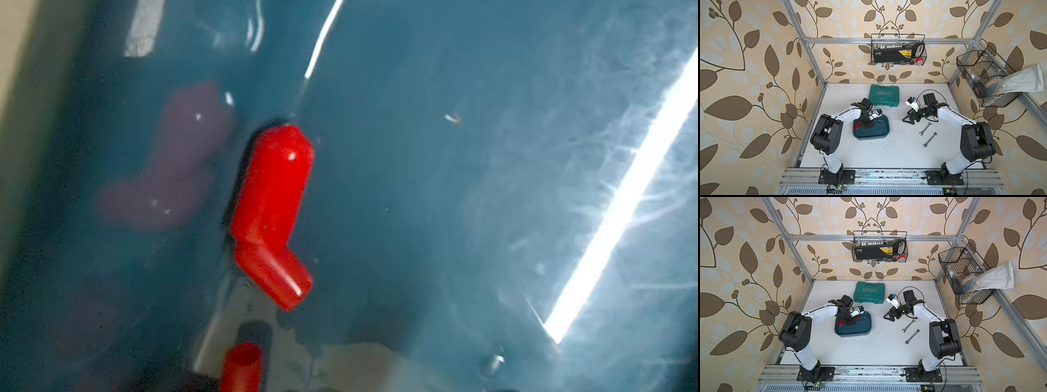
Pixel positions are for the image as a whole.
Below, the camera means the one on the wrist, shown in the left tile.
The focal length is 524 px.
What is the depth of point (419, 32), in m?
0.11
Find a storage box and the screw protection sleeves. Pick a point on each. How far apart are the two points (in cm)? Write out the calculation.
Storage box: pixel (549, 48), depth ≈ 11.0 cm
Screw protection sleeves: pixel (272, 184), depth ≈ 10.9 cm
Offset in the image plane ≈ 6.4 cm
Depth offset = 11.0 - 10.9 = 0.1 cm
Total distance = sqrt(offset in the image plane^2 + depth offset^2) = sqrt(6.4^2 + 0.1^2) = 6.4 cm
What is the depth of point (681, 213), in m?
0.12
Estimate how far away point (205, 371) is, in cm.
12.2
